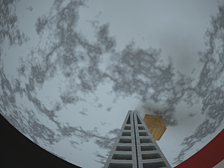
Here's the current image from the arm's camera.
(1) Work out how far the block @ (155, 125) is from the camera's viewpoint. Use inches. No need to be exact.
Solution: About 6 inches.
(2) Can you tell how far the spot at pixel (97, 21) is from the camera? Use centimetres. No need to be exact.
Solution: About 12 centimetres.
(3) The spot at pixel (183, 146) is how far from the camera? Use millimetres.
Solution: About 201 millimetres.
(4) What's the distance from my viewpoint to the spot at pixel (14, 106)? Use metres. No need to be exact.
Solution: About 0.21 metres.
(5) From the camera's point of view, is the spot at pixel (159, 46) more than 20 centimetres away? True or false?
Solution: False.
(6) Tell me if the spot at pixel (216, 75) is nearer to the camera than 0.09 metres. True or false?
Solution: False.
